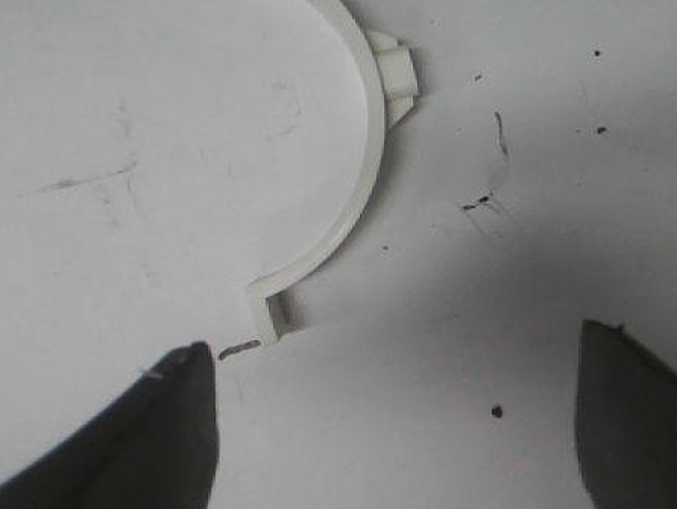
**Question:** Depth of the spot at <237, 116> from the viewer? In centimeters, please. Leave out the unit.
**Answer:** 26.7

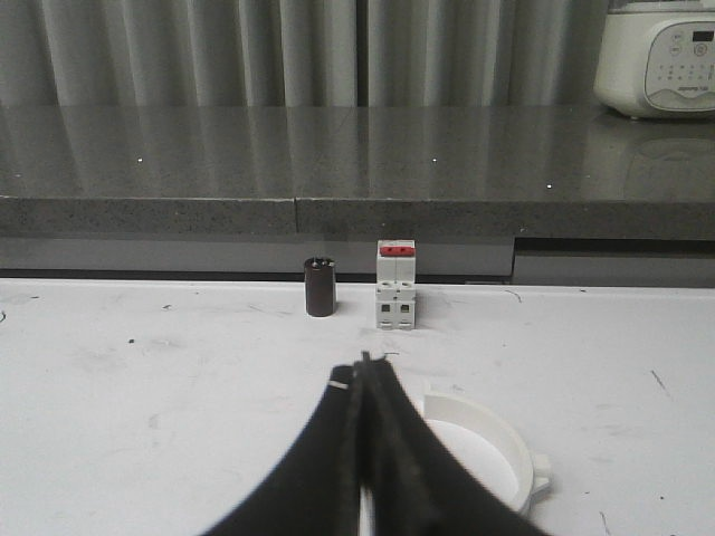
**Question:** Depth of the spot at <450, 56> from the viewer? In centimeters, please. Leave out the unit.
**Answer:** 112.5

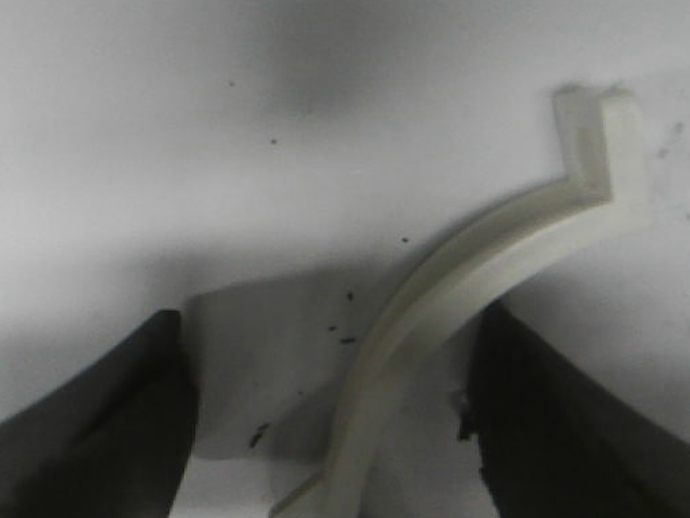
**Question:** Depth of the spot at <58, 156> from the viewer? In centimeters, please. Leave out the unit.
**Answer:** 12.0

